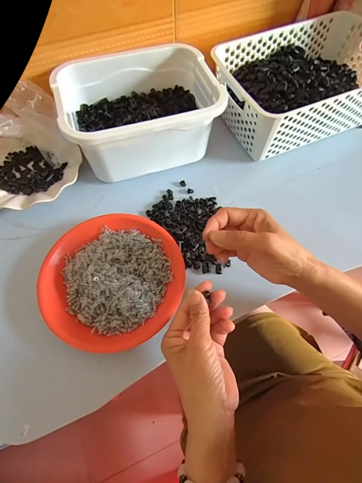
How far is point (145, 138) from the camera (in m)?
0.394
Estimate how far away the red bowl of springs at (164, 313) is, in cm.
36.2
